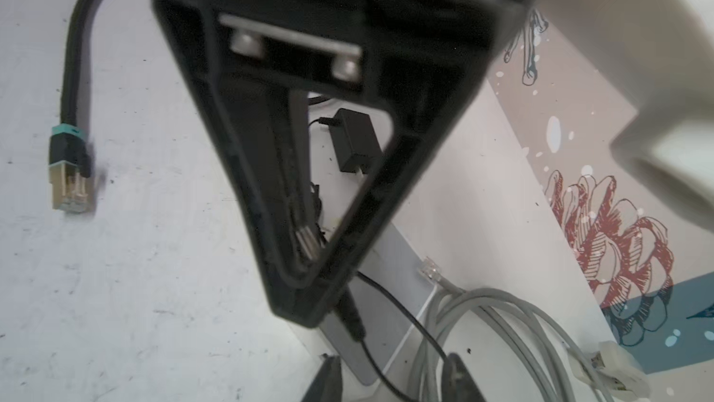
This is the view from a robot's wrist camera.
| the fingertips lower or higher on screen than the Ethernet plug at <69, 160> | lower |
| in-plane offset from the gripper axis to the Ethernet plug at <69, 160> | 160 millimeters to the left; 26 millimeters up |
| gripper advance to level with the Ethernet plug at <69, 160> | 89 millimeters |
